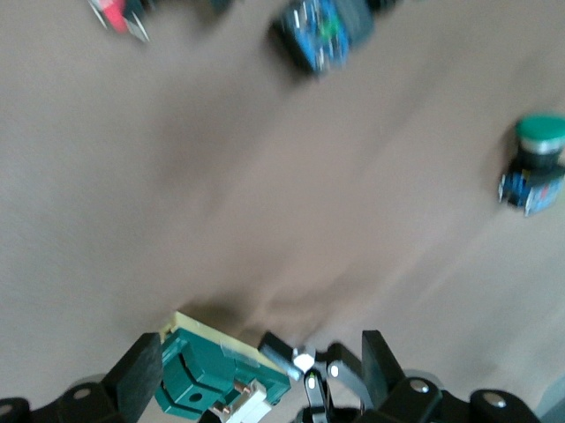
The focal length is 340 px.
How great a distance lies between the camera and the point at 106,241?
0.672 feet

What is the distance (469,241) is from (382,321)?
0.114m

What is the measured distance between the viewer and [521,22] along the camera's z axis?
23.2 cm

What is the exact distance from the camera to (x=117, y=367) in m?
0.118

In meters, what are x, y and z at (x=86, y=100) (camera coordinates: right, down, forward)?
(-0.099, -0.056, 0.168)

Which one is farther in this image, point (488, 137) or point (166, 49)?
point (488, 137)

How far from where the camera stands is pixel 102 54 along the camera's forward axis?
16.2cm

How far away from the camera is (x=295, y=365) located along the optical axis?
10.74 inches

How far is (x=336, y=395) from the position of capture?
0.368 m

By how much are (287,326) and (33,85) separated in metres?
0.240

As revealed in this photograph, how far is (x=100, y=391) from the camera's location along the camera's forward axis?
104mm

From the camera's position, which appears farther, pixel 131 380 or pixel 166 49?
pixel 166 49

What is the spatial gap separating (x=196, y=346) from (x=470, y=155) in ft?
0.835

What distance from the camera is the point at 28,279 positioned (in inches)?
7.87

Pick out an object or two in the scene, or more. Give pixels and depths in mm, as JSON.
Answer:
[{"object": "switch", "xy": [207, 379], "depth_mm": 222}]

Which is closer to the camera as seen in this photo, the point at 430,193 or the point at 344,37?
the point at 344,37

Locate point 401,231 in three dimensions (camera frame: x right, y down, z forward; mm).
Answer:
(98, 15, 287)

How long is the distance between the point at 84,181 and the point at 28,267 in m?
0.064
